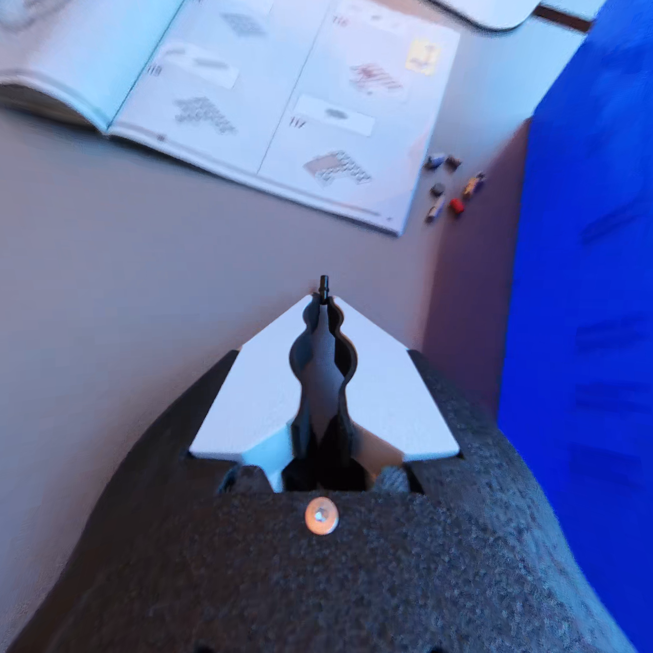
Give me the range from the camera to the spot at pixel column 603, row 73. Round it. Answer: 13 centimeters
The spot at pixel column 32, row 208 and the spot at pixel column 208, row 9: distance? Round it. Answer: 17 centimeters
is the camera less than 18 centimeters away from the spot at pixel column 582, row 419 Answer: yep
